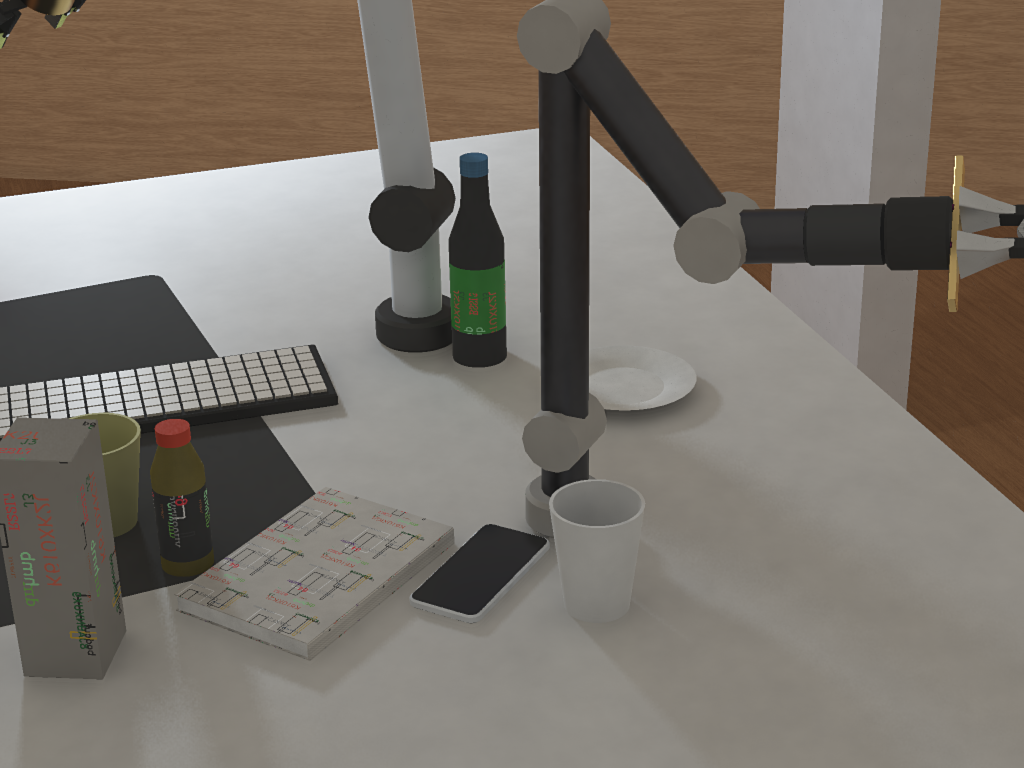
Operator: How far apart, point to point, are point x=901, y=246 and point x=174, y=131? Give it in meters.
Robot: 3.82 m
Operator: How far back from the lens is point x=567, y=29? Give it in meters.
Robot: 1.47 m
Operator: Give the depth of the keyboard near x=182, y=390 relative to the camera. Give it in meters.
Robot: 1.94 m
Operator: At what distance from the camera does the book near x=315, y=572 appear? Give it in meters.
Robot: 1.62 m
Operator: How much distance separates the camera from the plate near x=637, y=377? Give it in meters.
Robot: 1.98 m
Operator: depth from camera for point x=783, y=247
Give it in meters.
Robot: 1.45 m
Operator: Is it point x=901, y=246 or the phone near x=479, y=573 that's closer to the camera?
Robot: point x=901, y=246
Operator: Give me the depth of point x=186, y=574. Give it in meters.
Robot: 1.65 m
